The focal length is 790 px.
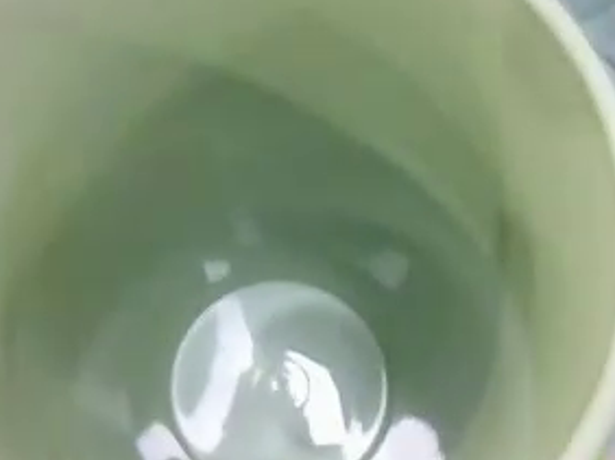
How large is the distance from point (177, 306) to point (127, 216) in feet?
0.14

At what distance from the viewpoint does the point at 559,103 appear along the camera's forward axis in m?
0.08

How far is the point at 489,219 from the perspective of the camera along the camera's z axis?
11.7 cm

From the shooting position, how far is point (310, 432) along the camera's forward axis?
183 mm

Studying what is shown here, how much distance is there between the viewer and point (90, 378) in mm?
142

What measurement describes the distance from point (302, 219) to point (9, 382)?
7.1 cm

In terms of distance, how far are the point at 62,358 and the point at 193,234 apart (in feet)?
0.13

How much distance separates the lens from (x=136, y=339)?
0.531 feet

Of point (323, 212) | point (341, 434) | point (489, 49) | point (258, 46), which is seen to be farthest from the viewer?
point (341, 434)

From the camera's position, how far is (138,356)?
0.544 feet

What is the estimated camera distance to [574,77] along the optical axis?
0.08m

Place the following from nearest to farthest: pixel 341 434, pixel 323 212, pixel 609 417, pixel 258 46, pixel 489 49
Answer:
pixel 609 417, pixel 489 49, pixel 258 46, pixel 323 212, pixel 341 434

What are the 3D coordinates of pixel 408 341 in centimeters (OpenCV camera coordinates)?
(2.2, 2.4, 17.0)

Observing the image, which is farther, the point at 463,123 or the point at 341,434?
the point at 341,434

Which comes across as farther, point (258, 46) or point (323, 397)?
point (323, 397)

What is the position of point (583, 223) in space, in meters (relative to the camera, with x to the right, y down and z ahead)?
(0.030, 0.000, 0.083)

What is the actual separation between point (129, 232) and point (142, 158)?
0.02 meters

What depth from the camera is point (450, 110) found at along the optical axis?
0.352 ft

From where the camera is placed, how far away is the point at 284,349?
7.40 inches

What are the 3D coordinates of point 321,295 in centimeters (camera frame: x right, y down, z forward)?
(0.3, 1.6, 19.0)

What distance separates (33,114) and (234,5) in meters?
0.03

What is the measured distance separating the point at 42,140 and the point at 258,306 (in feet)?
0.30

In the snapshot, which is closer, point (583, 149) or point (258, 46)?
point (583, 149)
